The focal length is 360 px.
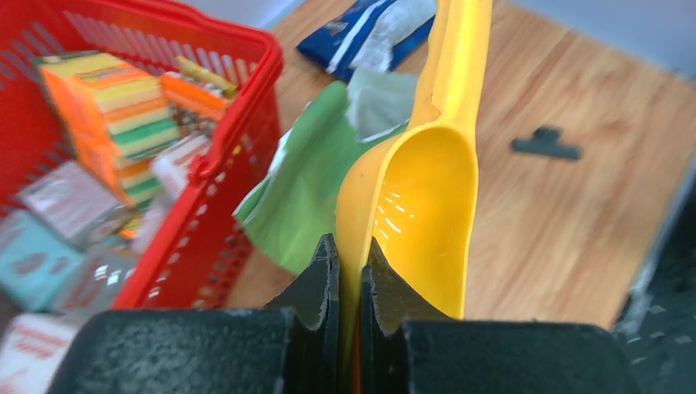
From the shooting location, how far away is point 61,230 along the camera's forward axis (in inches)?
15.38

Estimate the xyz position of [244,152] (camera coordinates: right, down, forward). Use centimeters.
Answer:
(-10.8, -4.7, 34.7)

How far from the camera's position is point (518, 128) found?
0.560 meters

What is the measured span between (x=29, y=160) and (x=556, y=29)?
0.839 meters

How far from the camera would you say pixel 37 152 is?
0.429 meters

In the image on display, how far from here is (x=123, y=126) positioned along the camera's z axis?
0.376m

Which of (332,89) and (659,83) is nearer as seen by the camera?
(332,89)

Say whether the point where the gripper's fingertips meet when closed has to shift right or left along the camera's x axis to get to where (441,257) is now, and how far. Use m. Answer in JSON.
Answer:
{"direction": "right", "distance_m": 0.039}

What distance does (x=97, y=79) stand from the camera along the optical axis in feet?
1.217

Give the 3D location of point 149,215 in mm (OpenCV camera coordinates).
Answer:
(-232, 17, 400)

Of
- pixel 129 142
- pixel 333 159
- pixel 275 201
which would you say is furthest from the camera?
pixel 129 142

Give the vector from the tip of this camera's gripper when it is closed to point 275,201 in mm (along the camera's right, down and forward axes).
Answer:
(-47, -17, 69)

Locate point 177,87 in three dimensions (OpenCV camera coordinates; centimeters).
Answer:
(-20.2, -12.9, 40.2)

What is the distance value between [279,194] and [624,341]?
0.468m

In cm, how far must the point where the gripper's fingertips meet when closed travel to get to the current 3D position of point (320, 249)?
2.9

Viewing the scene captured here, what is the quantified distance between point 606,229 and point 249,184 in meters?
0.481

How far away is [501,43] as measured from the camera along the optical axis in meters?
0.633

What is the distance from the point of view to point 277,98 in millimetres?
600

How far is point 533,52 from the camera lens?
2.042 feet

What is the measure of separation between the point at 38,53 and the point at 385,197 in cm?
47.6

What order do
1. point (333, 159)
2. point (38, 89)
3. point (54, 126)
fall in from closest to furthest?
point (333, 159), point (38, 89), point (54, 126)

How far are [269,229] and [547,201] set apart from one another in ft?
1.433

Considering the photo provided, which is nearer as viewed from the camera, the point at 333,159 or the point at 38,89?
the point at 333,159

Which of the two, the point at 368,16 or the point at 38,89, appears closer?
the point at 38,89

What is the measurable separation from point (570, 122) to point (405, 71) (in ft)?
0.918

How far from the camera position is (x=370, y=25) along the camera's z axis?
0.568 meters

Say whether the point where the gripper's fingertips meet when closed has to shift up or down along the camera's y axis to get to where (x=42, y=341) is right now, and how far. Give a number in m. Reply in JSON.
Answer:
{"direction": "down", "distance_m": 0.110}
